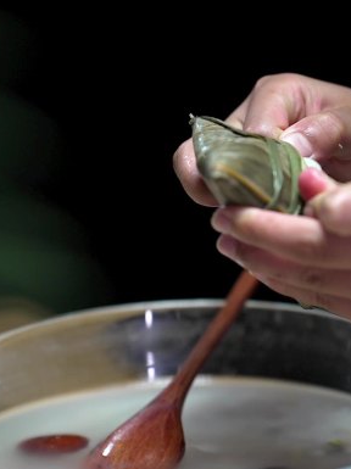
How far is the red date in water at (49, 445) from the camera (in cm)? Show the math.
Endpoints: (18, 445), (88, 442)
Real size ≈ 3.7 cm
Apparent size = √((88 - 18)² + (445 - 442)²) = 70 px
Focal length ≈ 2000 px
Distance = focal length · real size / apparent size = 2000 · 3.7 / 70 = 105.7 cm
